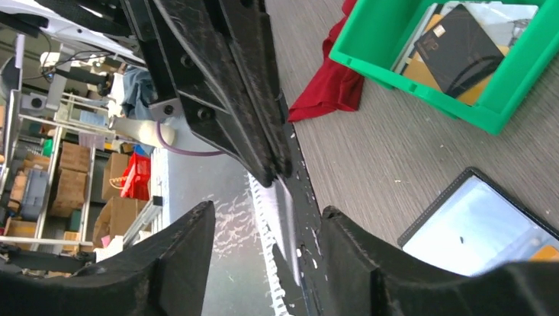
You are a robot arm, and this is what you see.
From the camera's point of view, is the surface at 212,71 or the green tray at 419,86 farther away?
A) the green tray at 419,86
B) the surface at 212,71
A)
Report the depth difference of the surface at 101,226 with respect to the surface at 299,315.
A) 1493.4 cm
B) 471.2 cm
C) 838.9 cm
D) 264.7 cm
D)
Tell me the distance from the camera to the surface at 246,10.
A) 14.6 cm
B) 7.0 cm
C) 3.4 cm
A)
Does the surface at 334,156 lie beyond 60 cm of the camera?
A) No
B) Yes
A)
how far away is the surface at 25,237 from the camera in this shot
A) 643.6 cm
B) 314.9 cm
B)
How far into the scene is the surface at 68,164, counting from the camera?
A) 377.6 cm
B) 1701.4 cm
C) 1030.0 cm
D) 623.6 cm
A)
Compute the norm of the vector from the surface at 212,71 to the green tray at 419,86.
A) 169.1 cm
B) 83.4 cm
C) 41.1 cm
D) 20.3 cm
D)
